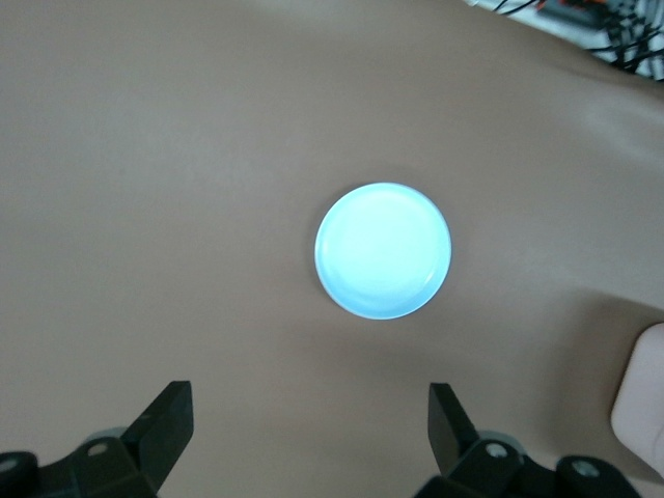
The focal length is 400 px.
What would you say the width of the light blue plate is?
[a] 119mm
[b] 187mm
[c] 293mm
[d] 461mm
b

